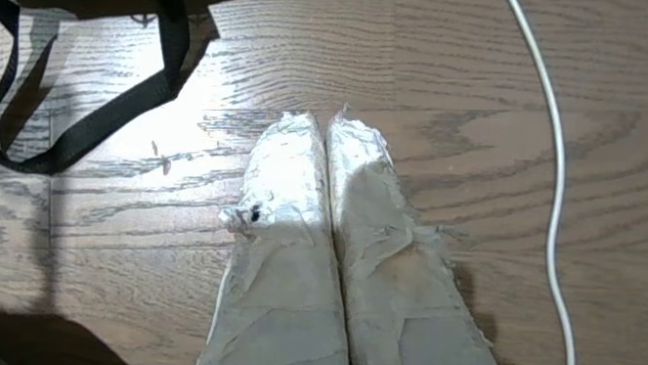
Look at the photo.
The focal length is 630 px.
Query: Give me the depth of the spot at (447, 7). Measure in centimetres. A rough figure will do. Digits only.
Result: 60
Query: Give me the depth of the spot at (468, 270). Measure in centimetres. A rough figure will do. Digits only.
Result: 60
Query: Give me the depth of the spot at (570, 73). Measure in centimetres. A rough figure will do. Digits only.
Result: 61
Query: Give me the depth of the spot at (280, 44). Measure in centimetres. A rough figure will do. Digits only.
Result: 59
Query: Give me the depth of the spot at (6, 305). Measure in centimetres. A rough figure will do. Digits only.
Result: 57
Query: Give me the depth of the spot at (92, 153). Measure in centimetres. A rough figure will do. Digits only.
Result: 58
